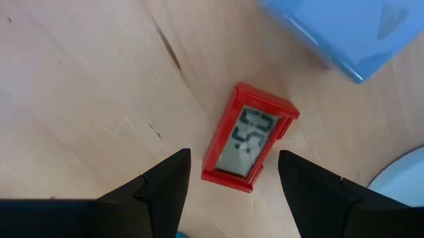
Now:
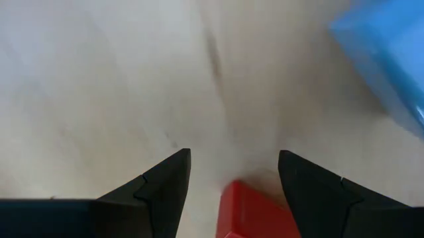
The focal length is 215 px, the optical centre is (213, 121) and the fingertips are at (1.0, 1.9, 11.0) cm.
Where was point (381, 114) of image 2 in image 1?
[323, 69]
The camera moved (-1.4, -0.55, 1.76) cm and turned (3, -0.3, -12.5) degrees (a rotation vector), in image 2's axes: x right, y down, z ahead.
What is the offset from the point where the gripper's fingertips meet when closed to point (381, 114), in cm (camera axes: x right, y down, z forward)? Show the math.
In image 1: (323, 69)
Lens distortion: small
Without the rotation = (323, 69) rotated by (-3, 0.3, 12.5) degrees = (331, 105)
Shift in x = 331 - 381 = -50 px
Pixels from centre = 331 - 213 = 118 px
Depth = (focal length · move right - pixels from centre · move ahead) / shift = (215 · (-1.4) - 118 · 1.76) / (-50) = (-301 - 207.68) / (-50) = -508.68 / (-50) = 10.2 cm
Right of the camera = (x - centre x) · depth / focal length = (381 - 213) · 10.2 / 215 = 8.0 cm
Down from the camera = (y - centre y) · depth / focal length = (114 - 121) · 10.2 / 215 = -0.3 cm
From the fingertips = (right, down, depth) - fingertips = (8.0, -0.3, 10.2) - (1.0, 1.9, 11.0) = (7.0, -2.2, -0.8) cm
Between the fingers? no
